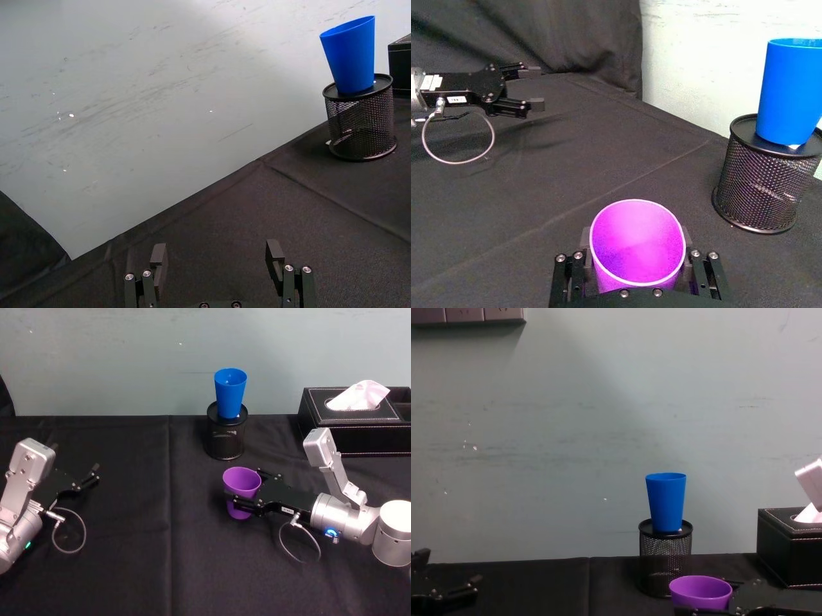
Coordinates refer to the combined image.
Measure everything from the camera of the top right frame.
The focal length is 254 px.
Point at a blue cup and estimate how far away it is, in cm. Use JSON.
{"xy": [790, 90], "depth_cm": 19.8}
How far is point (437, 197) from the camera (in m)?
0.32
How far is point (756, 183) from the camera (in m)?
0.23
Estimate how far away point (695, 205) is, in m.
0.30
